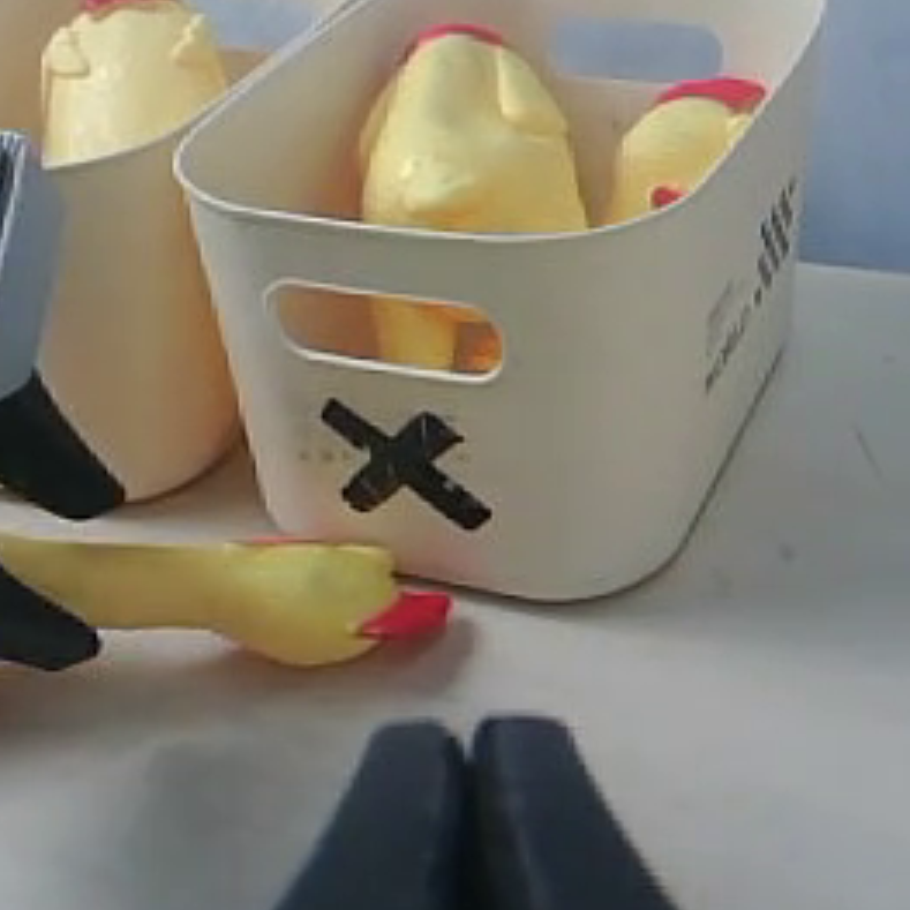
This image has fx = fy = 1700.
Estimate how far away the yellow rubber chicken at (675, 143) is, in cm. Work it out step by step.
Real size: about 7.4 cm
Opposite edges: (606, 213), (739, 80)
Size in the image = sqrt((739 - 606)^2 + (213 - 80)^2) = 188 px
Depth = focal length * real size / size in the image = 1700 * 7.4 / 188 = 66.9 cm
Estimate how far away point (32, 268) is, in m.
0.407
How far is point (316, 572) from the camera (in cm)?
53.4
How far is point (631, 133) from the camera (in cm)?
67.1
